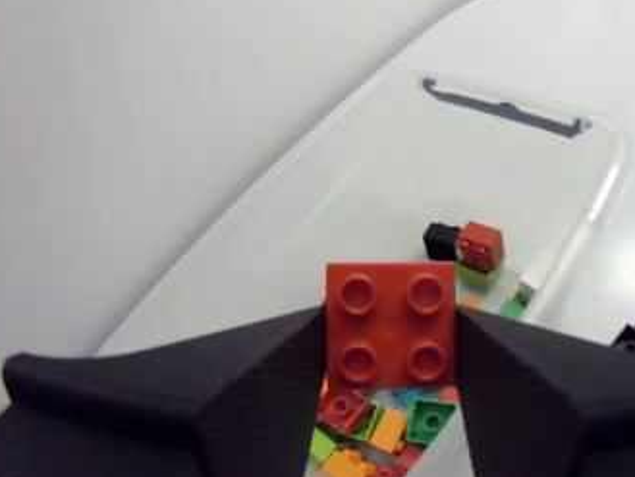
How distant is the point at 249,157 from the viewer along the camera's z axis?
0.58 meters

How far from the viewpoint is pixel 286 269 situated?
0.30 meters

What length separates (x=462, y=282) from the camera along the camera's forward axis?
368 mm

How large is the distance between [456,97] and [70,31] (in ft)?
1.24

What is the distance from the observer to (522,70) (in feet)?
1.66

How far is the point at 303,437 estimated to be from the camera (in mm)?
89

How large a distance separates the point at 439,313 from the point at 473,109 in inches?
8.47

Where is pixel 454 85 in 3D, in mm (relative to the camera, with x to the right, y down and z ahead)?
(92, -104, 274)

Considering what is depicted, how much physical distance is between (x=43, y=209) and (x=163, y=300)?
18.4 centimetres

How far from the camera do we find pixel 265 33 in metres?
0.51

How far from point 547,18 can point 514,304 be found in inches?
20.40

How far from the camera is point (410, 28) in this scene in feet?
2.14

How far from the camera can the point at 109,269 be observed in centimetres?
50.7

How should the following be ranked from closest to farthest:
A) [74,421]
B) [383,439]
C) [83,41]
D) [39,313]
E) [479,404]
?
1. [74,421]
2. [479,404]
3. [383,439]
4. [83,41]
5. [39,313]

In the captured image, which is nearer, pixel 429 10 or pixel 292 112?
pixel 292 112

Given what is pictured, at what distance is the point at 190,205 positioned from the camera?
54.8 centimetres

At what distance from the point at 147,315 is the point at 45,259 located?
146 millimetres

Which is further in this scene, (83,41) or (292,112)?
(292,112)

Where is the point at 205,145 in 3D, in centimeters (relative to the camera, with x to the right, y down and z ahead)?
(-14.2, -11.2, 52.7)

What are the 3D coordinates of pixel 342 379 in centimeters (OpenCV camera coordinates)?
(0.5, 3.5, 10.4)

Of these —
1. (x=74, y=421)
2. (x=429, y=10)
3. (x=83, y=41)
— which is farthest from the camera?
(x=429, y=10)

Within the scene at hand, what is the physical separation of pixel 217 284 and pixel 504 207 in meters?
0.23

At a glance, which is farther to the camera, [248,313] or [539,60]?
[539,60]
